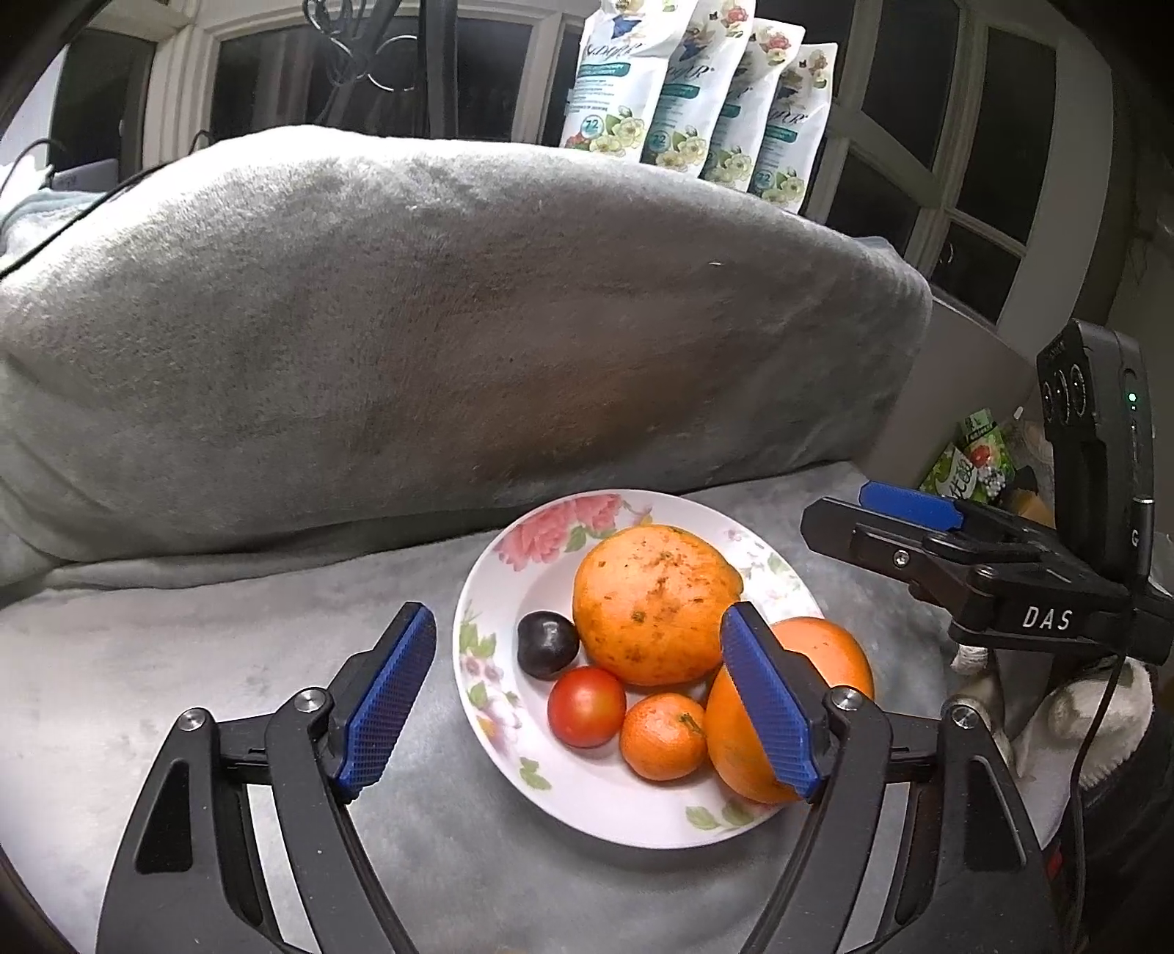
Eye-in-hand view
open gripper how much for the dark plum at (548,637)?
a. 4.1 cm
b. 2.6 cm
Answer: b
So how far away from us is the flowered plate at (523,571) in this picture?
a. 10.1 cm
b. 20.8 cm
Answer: b
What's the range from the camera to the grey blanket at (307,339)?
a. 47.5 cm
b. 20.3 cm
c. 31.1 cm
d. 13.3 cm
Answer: d
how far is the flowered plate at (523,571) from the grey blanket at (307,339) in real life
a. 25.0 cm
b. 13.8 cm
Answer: b
